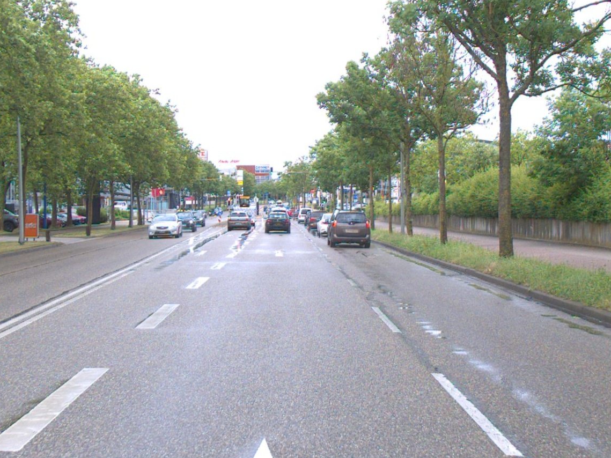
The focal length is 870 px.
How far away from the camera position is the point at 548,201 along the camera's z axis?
118 feet

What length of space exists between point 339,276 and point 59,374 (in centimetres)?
1276

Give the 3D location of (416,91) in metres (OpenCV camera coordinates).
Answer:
(4.07, -4.81, 31.75)

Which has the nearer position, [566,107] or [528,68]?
[528,68]

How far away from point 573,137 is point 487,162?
878 inches

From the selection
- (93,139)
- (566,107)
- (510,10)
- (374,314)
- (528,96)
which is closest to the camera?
(374,314)

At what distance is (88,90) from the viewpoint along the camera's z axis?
43428 mm

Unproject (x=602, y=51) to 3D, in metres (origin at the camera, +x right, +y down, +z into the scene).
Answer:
(7.44, -4.24, 21.67)

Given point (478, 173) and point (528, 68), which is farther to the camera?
point (478, 173)

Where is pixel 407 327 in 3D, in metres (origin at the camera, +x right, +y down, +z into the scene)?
(1.40, 1.28, 11.89)

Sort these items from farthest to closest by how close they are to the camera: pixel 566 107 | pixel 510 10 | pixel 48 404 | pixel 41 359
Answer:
pixel 566 107, pixel 510 10, pixel 41 359, pixel 48 404

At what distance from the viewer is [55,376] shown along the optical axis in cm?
814

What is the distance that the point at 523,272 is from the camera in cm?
1849

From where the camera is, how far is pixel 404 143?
43.0 metres

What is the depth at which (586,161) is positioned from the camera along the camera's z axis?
32697 millimetres

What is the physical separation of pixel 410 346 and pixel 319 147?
6299cm

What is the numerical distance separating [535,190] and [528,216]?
8.79 feet

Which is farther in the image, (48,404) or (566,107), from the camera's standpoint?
(566,107)

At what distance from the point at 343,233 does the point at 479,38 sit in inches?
648

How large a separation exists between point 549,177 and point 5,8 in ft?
68.4

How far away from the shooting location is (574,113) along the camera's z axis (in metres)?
33.1

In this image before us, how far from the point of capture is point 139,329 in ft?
37.6

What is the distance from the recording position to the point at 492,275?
20.3 metres
